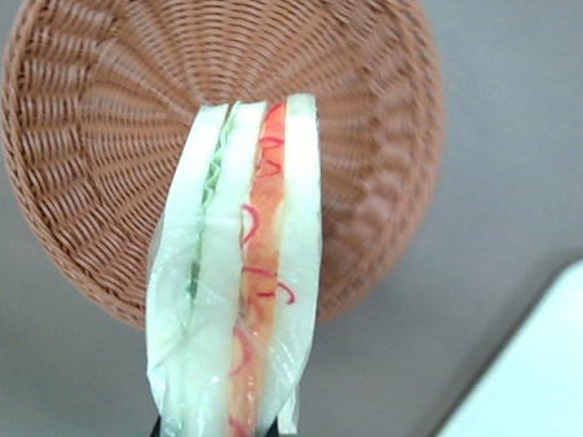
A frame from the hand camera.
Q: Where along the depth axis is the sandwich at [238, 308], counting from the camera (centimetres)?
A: 13.5 cm
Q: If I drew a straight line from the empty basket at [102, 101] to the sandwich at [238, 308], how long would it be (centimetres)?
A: 29.3 cm
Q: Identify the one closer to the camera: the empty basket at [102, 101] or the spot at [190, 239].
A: The spot at [190, 239]
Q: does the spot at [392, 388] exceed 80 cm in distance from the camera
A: No
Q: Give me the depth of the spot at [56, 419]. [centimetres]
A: 43.0 cm
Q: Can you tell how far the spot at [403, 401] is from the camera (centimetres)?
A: 39.9 cm
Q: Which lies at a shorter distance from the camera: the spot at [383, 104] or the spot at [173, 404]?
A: The spot at [173, 404]
